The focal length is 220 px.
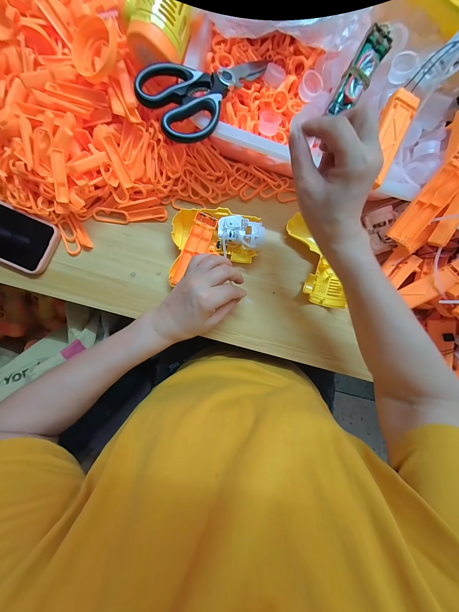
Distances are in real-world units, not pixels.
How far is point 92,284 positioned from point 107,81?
26.4cm

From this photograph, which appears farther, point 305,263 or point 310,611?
point 305,263

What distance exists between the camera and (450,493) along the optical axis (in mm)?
171

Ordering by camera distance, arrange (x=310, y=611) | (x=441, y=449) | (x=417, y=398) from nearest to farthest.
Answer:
(x=310, y=611)
(x=441, y=449)
(x=417, y=398)

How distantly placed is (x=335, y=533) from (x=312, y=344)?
0.249 metres

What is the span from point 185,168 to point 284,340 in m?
0.312

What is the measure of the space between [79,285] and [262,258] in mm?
293

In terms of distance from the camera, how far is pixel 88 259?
0.344 m

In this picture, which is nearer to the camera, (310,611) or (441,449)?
(310,611)

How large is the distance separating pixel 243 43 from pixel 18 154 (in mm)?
329

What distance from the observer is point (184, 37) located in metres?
0.255

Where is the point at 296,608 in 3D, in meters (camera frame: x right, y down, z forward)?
(0.039, 0.178, 0.130)

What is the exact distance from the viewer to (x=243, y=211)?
1.199 feet

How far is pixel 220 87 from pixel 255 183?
12.5cm

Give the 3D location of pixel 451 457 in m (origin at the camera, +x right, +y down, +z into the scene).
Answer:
(0.189, 0.129, 0.188)

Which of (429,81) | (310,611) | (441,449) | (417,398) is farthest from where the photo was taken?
(429,81)

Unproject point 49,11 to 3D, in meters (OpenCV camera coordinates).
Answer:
(-0.216, -0.354, 0.266)

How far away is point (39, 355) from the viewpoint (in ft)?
1.481

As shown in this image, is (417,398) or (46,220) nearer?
(417,398)

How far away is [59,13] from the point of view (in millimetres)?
268

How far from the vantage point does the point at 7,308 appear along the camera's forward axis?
2.037 feet

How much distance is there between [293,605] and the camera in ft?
0.429

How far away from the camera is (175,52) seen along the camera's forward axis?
251 mm
